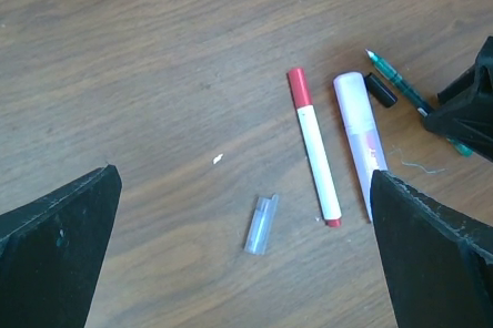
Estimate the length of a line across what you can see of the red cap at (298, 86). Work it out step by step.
Actual size ≈ 3.0 cm
Edge pixels: (293, 68), (304, 105)
Apparent size = √((304 − 293)² + (105 − 68)²) = 39 px
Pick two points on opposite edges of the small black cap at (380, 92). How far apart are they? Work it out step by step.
Actual size ≈ 3.2 cm
Edge pixels: (365, 76), (392, 105)
Apparent size = √((392 − 365)² + (105 − 76)²) = 40 px
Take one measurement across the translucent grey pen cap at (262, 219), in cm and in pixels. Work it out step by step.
Actual size ≈ 3.9 cm
Edge pixels: (254, 252), (268, 199)
Apparent size = √((268 − 254)² + (252 − 199)²) = 55 px
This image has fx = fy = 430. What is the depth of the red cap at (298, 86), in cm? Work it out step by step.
Depth = focal length × actual size ÷ apparent size = 430 × 3.0 ÷ 39 = 33.1 cm
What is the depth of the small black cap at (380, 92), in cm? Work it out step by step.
Depth = focal length × actual size ÷ apparent size = 430 × 3.2 ÷ 40 = 34.4 cm
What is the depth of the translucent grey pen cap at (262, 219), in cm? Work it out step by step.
Depth = focal length × actual size ÷ apparent size = 430 × 3.9 ÷ 55 = 30.5 cm
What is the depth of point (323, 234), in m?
0.326
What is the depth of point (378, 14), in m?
0.362
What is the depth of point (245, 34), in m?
0.334
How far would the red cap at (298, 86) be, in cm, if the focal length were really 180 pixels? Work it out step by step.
Depth = focal length × actual size ÷ apparent size = 180 × 3.0 ÷ 39 = 13.8 cm
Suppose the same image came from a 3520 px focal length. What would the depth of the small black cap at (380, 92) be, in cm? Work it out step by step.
Depth = focal length × actual size ÷ apparent size = 3520 × 3.2 ÷ 40 = 281.6 cm
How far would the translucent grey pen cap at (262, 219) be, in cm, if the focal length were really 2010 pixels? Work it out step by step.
Depth = focal length × actual size ÷ apparent size = 2010 × 3.9 ÷ 55 = 142.5 cm
